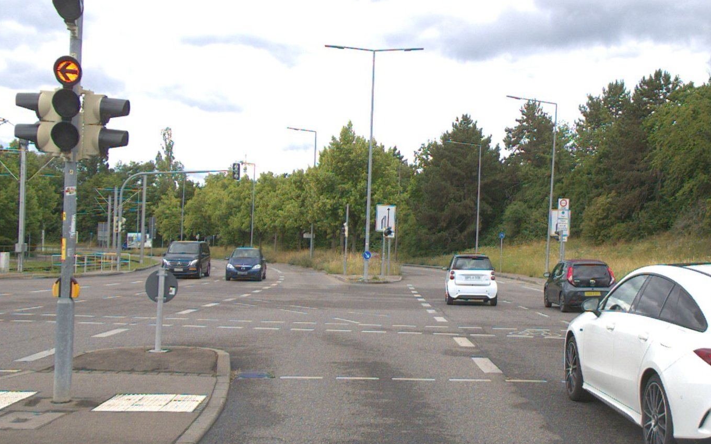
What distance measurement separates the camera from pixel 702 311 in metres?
5.63

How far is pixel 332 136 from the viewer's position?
63.4m

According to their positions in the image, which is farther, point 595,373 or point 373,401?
point 373,401

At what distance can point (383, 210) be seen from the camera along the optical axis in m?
53.4

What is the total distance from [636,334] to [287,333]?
9.44 meters

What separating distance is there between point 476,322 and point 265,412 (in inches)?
442

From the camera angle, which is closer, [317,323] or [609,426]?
[609,426]

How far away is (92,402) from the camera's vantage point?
8188 mm

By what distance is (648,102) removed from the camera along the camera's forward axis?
225 feet

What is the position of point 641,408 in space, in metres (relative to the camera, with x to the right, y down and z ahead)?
(2.31, 1.44, 6.66)

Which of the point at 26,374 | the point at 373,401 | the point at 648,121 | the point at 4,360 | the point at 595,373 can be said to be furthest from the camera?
the point at 648,121

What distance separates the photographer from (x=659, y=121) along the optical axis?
6609 cm

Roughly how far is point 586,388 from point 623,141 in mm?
65372

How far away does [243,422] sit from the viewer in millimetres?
7461

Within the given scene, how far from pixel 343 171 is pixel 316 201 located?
9.52 feet

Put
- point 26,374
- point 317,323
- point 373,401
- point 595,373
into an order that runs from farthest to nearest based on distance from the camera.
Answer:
point 317,323 → point 26,374 → point 373,401 → point 595,373

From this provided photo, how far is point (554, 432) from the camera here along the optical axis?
23.3ft

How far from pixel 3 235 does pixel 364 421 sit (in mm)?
79949

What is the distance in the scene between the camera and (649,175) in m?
67.7

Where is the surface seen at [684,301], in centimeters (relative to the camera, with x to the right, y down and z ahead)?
(243, 56, 609)

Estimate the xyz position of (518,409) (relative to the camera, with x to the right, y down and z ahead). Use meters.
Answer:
(1.59, 1.75, 8.12)

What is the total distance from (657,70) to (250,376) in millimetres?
66597
